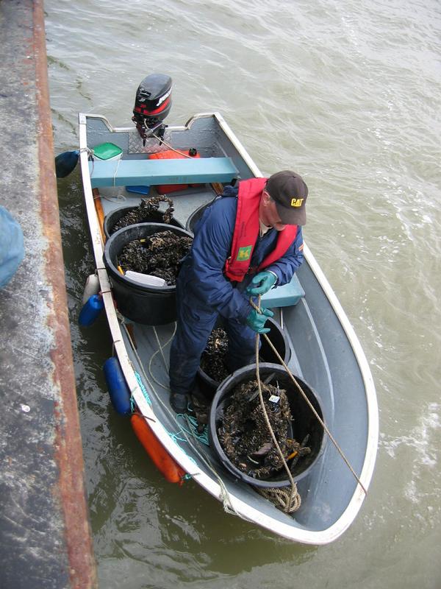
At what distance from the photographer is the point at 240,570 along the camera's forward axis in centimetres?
335

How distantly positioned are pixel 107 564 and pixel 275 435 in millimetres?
1511

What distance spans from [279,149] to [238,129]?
85 cm

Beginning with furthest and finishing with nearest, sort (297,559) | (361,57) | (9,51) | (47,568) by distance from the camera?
1. (361,57)
2. (9,51)
3. (297,559)
4. (47,568)

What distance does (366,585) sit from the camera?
342 centimetres

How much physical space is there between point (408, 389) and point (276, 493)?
2.39m

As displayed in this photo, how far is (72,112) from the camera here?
24.8ft

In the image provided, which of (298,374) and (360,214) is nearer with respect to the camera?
(298,374)

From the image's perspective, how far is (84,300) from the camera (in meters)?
4.03

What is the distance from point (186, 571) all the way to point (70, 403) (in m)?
1.78

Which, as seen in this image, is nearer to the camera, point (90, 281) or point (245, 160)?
point (90, 281)

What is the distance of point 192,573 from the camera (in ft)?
10.8

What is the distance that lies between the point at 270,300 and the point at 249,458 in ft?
4.74

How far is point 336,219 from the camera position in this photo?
666 centimetres

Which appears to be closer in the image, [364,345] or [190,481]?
[190,481]

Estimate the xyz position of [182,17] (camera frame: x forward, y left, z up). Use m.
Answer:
(10.50, 0.88, 6.44)

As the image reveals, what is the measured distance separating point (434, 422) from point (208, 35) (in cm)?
942

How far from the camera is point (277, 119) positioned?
8.41 m

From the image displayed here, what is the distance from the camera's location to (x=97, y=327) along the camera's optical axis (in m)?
4.59

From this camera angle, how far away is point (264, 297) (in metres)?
4.11

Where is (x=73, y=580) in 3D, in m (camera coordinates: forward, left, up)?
(1.82, 0.60, -1.15)

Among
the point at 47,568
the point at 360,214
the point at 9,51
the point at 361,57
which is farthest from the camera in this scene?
the point at 361,57

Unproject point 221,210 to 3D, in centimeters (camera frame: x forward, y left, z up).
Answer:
(292, -1, 54)
